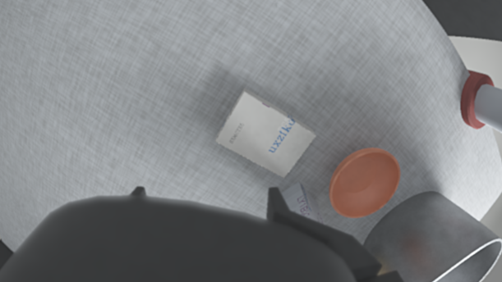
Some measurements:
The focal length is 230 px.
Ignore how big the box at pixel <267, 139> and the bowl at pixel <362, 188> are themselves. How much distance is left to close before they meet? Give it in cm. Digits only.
4.6
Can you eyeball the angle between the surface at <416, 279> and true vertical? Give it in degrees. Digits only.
7
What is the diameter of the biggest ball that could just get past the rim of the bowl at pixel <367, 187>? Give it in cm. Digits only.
9.5
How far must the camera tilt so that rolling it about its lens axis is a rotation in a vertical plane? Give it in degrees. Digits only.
68
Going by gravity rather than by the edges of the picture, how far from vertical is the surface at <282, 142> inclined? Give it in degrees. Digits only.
90
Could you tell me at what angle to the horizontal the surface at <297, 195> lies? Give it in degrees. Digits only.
90
